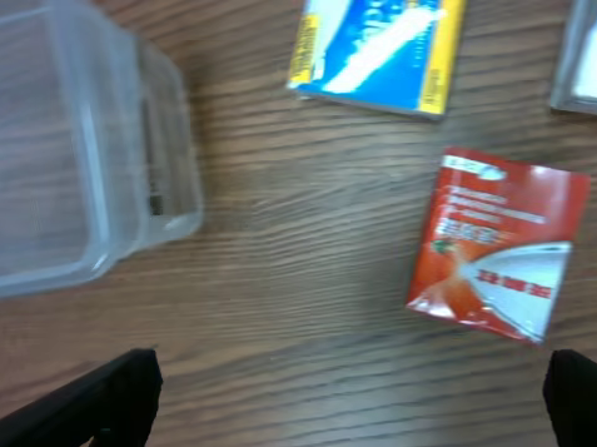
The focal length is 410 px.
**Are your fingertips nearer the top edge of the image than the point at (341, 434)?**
yes

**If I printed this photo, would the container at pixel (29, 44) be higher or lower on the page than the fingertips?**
higher

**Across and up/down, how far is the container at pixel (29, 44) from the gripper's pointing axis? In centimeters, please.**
21.1 centimeters to the left, then 6.9 centimeters up

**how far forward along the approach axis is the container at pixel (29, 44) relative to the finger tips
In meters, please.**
0.217 meters

